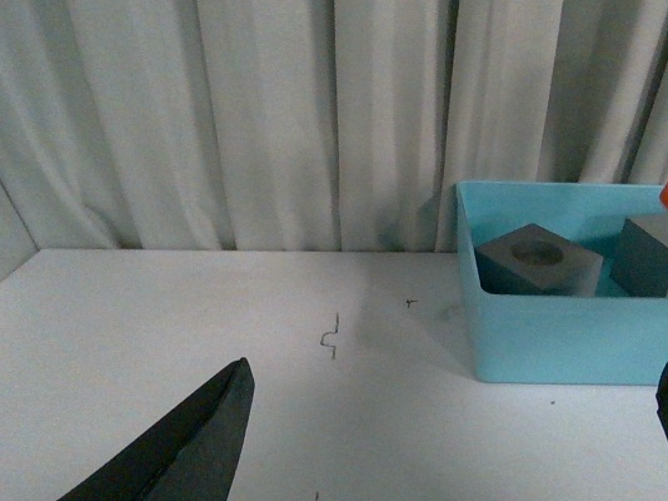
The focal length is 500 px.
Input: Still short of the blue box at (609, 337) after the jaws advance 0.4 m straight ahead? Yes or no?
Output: No
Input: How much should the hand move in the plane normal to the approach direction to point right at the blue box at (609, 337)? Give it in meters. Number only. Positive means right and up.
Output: [0.17, -0.20]
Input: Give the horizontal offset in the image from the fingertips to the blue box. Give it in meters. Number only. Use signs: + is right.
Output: 0.17
